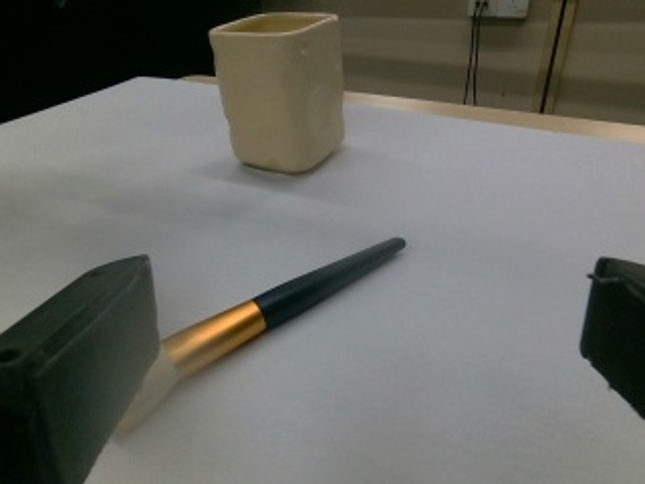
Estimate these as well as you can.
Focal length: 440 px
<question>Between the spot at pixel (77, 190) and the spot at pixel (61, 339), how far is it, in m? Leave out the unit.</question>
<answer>0.358</answer>
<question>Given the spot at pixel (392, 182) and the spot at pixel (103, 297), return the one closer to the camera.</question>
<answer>spot at pixel (103, 297)</answer>
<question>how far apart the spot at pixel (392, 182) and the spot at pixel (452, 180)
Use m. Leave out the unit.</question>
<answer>0.046</answer>
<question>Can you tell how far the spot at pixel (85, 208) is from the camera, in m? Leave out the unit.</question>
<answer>0.345</answer>
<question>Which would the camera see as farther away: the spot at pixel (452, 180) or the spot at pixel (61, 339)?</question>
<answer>spot at pixel (452, 180)</answer>
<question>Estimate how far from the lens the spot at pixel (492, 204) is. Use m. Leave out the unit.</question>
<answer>0.301</answer>
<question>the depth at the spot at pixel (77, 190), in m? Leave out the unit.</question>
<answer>0.371</answer>
